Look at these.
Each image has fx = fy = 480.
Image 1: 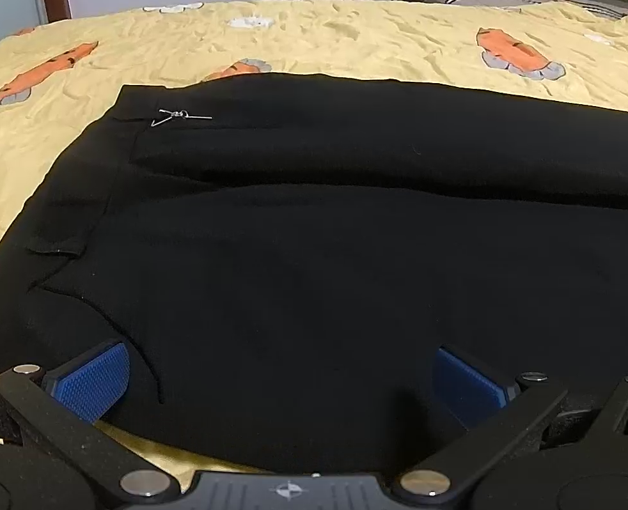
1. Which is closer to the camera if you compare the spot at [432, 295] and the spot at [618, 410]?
The spot at [618, 410]
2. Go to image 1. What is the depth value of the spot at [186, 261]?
23.1 cm
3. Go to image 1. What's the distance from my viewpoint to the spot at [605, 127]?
33.8 cm
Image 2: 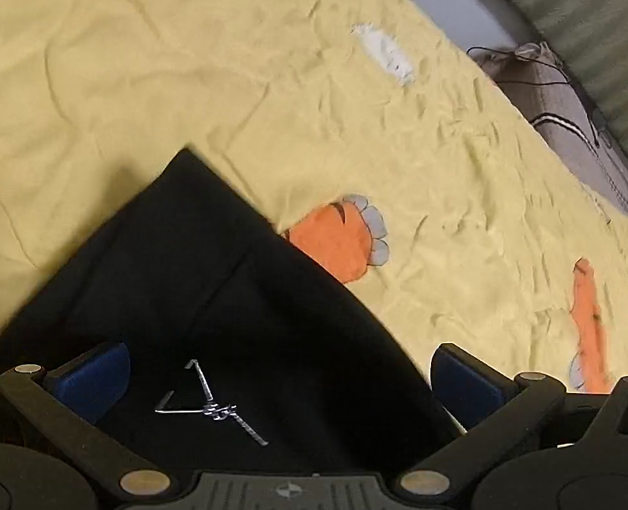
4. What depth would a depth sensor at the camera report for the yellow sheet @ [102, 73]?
20.1 cm
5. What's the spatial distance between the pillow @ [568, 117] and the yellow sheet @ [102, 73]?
96.1 cm
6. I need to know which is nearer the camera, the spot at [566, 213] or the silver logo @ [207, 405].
The silver logo @ [207, 405]
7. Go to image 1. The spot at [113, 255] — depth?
23.2 cm
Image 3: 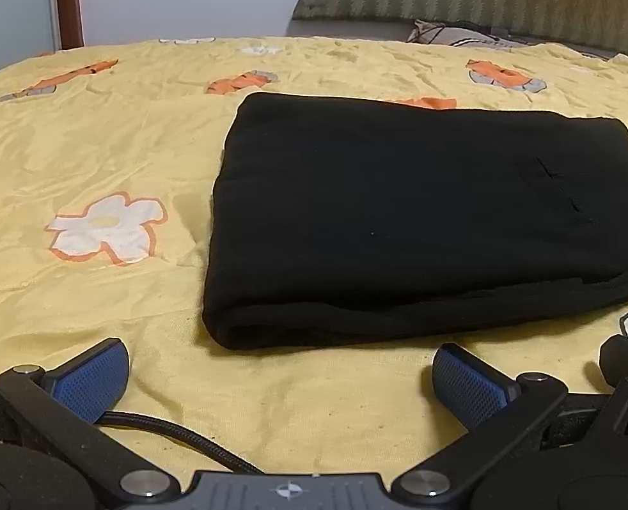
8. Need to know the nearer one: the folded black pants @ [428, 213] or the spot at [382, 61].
The folded black pants @ [428, 213]
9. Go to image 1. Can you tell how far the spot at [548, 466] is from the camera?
6.4 cm
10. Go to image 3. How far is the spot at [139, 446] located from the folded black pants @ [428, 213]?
14.1 cm
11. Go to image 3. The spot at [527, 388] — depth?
9.3 cm
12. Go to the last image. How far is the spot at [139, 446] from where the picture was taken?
12.3 cm
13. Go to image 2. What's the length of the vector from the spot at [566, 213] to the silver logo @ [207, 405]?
51.4 cm
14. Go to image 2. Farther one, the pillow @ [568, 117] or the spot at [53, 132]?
The pillow @ [568, 117]
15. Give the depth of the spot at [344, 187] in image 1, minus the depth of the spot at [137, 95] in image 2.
7.3 cm
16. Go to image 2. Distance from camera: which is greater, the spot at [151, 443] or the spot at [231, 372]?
The spot at [231, 372]
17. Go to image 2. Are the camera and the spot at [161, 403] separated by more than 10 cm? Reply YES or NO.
YES
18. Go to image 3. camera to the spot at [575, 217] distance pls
19.9 cm
